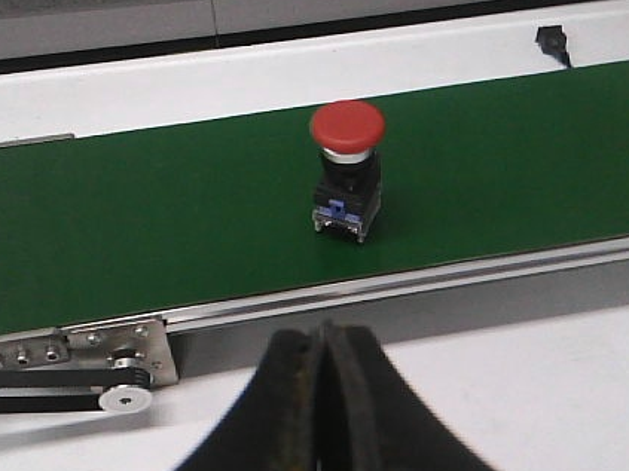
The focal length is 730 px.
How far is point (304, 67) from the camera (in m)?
0.633
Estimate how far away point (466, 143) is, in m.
0.461
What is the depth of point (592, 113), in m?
0.474
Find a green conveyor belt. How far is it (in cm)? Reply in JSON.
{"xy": [176, 216], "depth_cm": 42.9}
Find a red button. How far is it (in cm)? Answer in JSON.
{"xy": [344, 127], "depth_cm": 35.5}
